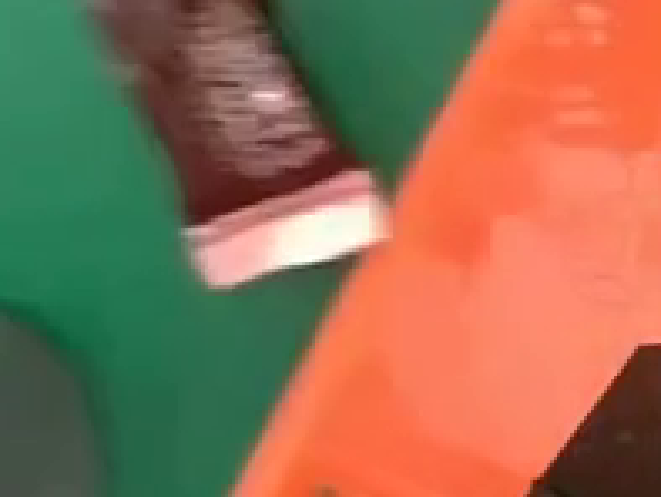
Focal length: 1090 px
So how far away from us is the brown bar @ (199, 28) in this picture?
Around 17.5 centimetres.
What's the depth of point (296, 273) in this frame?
Estimated at 20.1 centimetres.
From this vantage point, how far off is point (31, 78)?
Depth: 19.2 centimetres.
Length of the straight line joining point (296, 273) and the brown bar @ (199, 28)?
I get 4.8 centimetres.
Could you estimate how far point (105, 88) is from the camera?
I'd estimate 19.2 centimetres.
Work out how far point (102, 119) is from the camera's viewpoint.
The depth is 19.4 centimetres.
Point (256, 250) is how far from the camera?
It's roughly 18.5 centimetres from the lens.
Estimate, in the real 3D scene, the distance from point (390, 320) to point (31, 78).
It comes to 7.1 centimetres.
